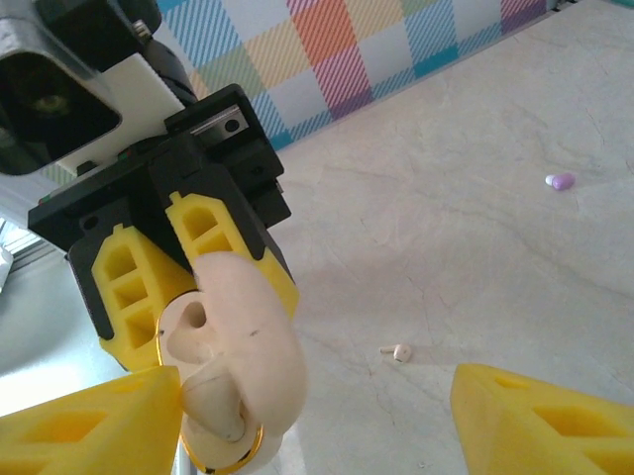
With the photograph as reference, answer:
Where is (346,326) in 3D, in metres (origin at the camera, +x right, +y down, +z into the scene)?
(0.037, 0.095, 0.422)

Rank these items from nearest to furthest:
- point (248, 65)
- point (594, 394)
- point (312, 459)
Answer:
point (594, 394) < point (312, 459) < point (248, 65)

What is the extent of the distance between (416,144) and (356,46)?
0.774 feet

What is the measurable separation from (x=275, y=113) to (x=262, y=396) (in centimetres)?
68.3

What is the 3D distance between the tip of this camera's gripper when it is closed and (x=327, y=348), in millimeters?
332

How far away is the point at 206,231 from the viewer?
5.45 inches

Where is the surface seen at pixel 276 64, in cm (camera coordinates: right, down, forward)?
(-6.0, -29.3, 65.2)

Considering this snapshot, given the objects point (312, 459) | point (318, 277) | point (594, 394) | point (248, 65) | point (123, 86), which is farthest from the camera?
point (248, 65)

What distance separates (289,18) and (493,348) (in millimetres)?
555

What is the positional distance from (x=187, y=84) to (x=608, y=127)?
0.484 meters

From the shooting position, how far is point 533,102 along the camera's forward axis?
52.4cm

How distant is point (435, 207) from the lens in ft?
1.565

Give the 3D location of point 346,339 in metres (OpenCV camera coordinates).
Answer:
(0.036, 0.107, 0.412)

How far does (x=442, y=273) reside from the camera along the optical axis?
0.418 m

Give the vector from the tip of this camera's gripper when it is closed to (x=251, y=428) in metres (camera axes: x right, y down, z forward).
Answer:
(-0.017, 0.012, 0.003)

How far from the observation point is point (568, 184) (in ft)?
1.379

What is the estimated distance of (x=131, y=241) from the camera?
13.2 centimetres

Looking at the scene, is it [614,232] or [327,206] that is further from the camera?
[327,206]

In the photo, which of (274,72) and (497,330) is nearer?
(497,330)

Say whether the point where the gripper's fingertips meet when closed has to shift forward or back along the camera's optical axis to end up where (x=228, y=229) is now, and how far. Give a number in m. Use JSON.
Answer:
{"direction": "forward", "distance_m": 0.037}

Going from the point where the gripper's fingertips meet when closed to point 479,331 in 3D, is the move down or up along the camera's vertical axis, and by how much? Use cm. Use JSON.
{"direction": "down", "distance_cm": 5.2}

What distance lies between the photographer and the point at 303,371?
0.090 m

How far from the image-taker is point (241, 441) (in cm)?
9.5

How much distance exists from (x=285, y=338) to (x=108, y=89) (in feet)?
0.312

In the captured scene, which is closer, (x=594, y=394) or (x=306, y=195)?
(x=594, y=394)

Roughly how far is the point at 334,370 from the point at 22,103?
0.356 meters

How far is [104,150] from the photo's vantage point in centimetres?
15.3
